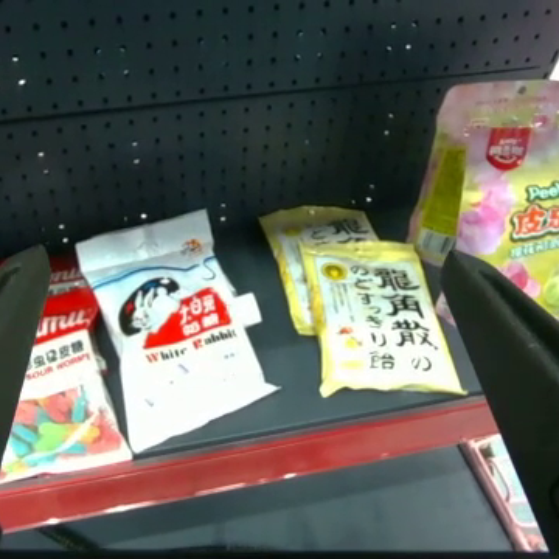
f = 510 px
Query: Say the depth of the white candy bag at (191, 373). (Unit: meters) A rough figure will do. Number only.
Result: 0.46
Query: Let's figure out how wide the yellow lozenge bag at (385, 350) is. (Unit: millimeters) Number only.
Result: 123
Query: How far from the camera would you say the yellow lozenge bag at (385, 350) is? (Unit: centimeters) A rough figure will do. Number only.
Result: 49
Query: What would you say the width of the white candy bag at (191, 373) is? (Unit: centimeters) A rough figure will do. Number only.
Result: 13
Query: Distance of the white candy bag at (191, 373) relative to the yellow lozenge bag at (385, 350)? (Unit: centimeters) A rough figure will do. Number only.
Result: 19
